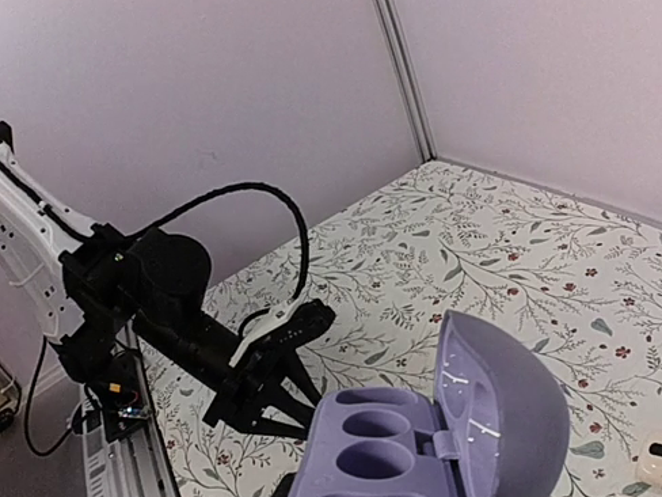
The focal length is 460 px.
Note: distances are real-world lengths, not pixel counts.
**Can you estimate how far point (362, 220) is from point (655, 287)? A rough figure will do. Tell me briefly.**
53 cm or so.

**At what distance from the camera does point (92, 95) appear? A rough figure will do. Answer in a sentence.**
Point (92, 95) sits about 70 cm away.

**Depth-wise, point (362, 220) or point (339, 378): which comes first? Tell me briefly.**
Point (339, 378), by the look of it.

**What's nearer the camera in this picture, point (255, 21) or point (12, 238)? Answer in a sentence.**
Point (12, 238) is closer to the camera.

